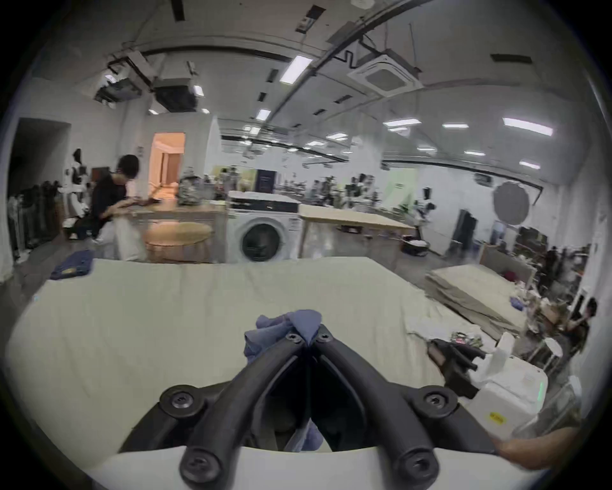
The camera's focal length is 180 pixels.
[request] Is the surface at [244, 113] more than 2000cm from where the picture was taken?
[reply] nope
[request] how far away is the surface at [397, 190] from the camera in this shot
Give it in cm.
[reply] 474.3cm
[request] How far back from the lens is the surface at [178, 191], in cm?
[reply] 124.8cm
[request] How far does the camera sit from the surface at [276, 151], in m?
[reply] 7.556m
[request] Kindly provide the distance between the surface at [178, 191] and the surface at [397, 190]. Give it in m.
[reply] 5.271m
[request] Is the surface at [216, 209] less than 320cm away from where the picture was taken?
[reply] yep
